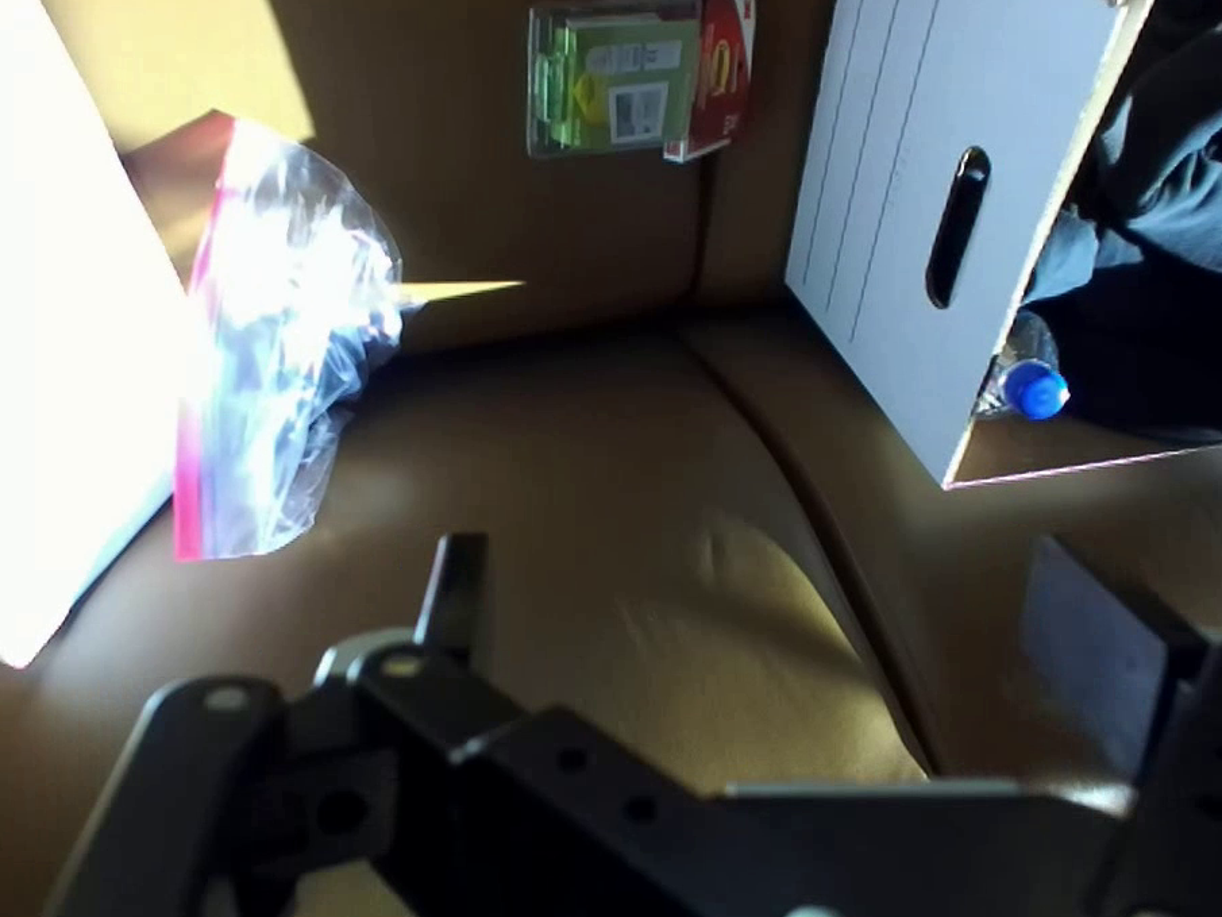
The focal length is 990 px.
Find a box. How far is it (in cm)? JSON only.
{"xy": [974, 69], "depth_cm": 55.8}
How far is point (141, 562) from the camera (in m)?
0.605
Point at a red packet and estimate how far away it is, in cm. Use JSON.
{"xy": [721, 65], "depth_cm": 69.5}
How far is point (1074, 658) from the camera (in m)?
0.146
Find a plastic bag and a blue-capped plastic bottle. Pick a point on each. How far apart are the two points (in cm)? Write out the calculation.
Plastic bag: at (296, 272), depth ~ 63.2 cm
Blue-capped plastic bottle: at (1022, 386), depth ~ 60.1 cm
Difference in the image plane ~ 45.6 cm
Depth difference = 63.2 - 60.1 = 3.1 cm
Distance = sqrt(difference in the image plane**2 + depth difference**2) = sqrt(45.6**2 + 3.1**2) = 45.7 cm
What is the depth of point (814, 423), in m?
0.773
